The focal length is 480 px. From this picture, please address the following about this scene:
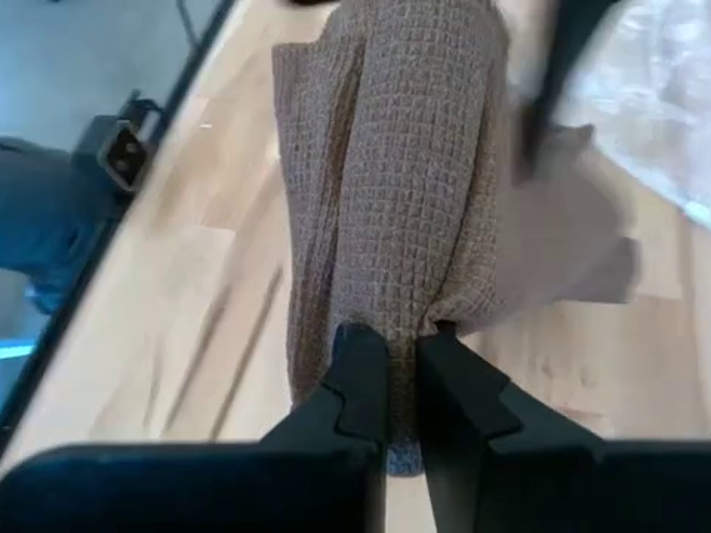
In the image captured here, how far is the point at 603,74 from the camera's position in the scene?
392mm

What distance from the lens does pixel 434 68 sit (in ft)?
0.34

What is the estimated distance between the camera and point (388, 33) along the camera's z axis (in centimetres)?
10.7

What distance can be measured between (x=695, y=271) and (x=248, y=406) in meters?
0.30

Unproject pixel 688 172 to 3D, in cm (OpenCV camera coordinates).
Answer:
(23.7, -6.7, 34.1)

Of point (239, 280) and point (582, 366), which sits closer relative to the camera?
point (582, 366)

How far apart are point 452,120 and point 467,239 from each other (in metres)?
0.03

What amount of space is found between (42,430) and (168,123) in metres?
0.26

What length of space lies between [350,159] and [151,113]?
0.36 metres

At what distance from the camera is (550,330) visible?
298mm

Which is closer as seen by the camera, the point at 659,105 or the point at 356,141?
the point at 356,141

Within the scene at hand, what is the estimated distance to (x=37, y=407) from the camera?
0.995 ft

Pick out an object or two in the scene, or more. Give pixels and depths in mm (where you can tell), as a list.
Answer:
- clear plastic bag [686,102]
- table [221,282]: 339 mm
- bandage [399,193]: 99 mm

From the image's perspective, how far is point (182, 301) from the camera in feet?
1.10

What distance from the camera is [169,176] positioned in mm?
388

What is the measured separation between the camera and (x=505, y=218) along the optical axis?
0.10 metres

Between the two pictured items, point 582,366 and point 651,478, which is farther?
point 582,366

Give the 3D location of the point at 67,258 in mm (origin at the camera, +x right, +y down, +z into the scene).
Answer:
(-220, -6, 363)
